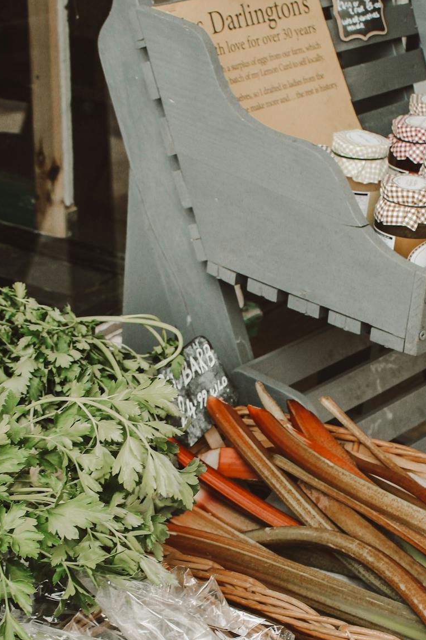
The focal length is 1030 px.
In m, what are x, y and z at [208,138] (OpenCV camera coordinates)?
(-0.01, -0.32, 1.85)

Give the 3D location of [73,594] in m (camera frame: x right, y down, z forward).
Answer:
(-0.18, 0.35, 1.29)

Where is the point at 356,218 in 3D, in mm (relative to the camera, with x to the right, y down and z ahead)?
(226, -159, 1640)

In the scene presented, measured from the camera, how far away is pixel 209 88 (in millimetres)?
1808

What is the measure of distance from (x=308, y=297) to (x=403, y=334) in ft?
0.70

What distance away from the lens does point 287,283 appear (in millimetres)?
1797

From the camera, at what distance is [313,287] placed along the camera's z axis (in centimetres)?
175

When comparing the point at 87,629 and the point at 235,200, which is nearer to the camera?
the point at 87,629

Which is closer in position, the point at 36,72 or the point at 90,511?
the point at 90,511

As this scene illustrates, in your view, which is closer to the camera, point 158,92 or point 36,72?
point 158,92

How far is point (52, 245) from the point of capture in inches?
120

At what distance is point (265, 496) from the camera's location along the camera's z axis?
1862mm

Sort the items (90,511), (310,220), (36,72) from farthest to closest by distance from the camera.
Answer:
(36,72)
(310,220)
(90,511)

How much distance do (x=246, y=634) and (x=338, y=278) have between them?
604mm

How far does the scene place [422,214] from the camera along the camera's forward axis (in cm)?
171

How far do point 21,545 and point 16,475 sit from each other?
0.45 ft

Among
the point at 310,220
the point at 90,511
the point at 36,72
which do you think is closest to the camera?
the point at 90,511

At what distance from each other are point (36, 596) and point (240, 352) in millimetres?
751

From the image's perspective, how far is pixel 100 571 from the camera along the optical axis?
133cm

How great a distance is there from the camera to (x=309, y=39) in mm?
2144

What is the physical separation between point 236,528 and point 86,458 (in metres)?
0.46

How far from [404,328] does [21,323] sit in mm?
601

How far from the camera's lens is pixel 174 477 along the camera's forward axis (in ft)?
4.63
